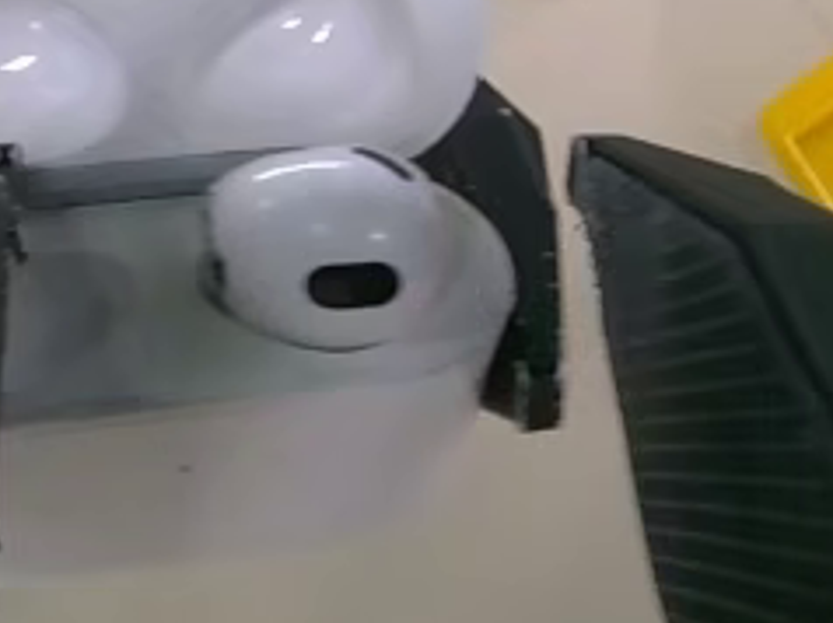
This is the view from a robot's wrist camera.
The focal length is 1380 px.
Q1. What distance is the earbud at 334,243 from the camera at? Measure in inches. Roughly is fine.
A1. Looks like 4in.

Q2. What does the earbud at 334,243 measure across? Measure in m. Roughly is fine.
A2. I'd say 0.02m.

